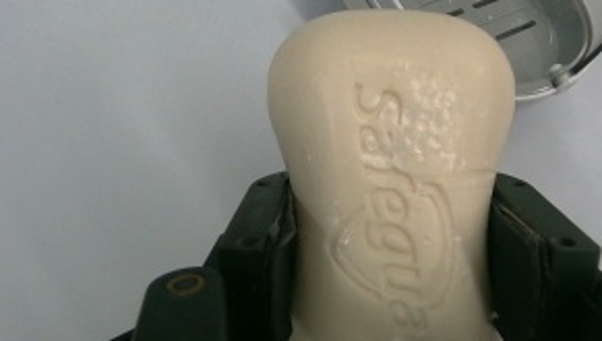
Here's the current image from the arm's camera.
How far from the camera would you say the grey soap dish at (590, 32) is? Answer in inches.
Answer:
6.2 in.
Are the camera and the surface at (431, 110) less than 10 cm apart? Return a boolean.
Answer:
True
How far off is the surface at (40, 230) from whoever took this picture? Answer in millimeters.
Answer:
193 mm.
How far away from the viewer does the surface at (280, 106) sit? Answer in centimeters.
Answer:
8.7 cm.
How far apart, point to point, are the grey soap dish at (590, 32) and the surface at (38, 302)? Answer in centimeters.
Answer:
23.7 cm.
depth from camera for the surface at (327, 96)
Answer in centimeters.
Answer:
8.1 cm.
